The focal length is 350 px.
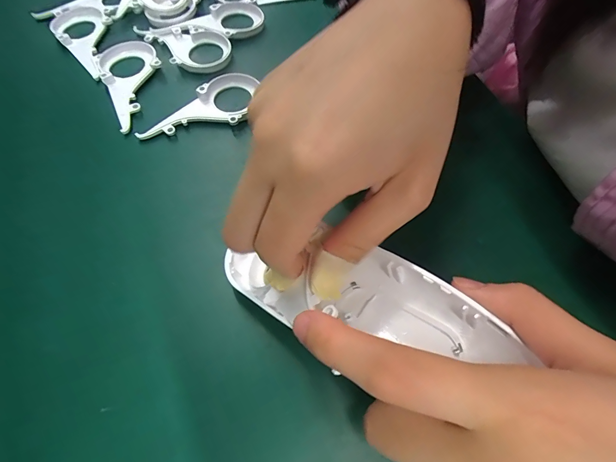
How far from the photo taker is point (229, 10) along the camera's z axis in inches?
12.42

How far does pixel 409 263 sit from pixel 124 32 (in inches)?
12.75

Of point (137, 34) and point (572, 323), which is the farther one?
point (137, 34)

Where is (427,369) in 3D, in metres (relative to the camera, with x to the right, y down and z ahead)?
(0.035, 0.041, 0.103)

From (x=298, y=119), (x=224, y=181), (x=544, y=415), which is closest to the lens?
(x=544, y=415)

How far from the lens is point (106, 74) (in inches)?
10.78

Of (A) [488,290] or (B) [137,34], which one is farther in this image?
(B) [137,34]

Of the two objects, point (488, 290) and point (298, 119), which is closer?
point (298, 119)

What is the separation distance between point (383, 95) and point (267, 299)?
103 millimetres

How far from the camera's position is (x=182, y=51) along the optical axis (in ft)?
1.062

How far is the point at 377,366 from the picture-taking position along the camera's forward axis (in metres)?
0.105

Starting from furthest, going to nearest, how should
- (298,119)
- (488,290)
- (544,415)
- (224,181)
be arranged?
1. (224,181)
2. (488,290)
3. (298,119)
4. (544,415)

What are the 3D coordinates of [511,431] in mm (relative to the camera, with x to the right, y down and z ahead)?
(55, 54, 94)

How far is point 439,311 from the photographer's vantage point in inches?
6.18

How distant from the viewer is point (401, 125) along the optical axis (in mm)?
120

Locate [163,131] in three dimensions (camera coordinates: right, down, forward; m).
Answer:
(-0.104, -0.071, 0.252)

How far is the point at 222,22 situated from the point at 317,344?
0.999ft

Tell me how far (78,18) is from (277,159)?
1.104 ft

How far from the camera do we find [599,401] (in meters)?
0.094

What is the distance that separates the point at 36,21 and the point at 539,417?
45.6cm

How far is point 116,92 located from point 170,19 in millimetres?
84

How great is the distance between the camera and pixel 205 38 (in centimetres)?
30.0

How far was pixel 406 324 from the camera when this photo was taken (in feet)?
0.526
